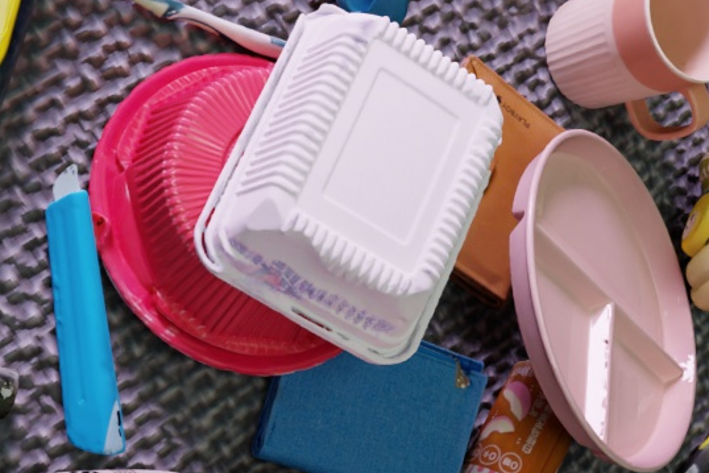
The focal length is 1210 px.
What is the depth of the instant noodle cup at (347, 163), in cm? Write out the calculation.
Opposite edges: (427, 45), (288, 320)
Physical span across the line of sight ≈ 16.3 cm
Span in the image = √((427 - 288)² + (320 - 45)²) = 308 px
Distance = focal length × physical span / span in the image = 1210 × 16.3 / 308 = 64.0 cm
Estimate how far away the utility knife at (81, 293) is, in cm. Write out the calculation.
Opposite edges: (63, 170), (103, 456)
Physical span across the line of sight ≈ 15.8 cm
Span in the image = √((103 - 63)² + (456 - 170)²) = 289 px
Distance = focal length × physical span / span in the image = 1210 × 15.8 / 289 = 66.2 cm
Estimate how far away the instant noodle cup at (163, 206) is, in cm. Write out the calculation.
Opposite edges: (187, 58), (264, 377)
Physical span across the line of sight ≈ 18.5 cm
Span in the image = √((264 - 187)² + (377 - 58)²) = 328 px
Distance = focal length × physical span / span in the image = 1210 × 18.5 / 328 = 68.2 cm
